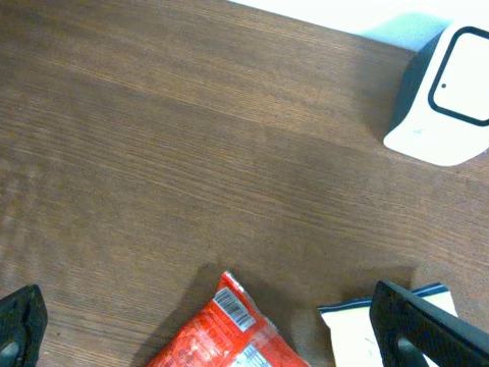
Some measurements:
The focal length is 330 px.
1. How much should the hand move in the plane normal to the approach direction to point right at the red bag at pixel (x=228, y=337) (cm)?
The sideways and vertical offset from the gripper's axis to the red bag at pixel (x=228, y=337) is 1.6 cm right and 18.3 cm down.
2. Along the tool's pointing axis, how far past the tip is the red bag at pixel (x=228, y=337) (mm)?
135 mm forward.
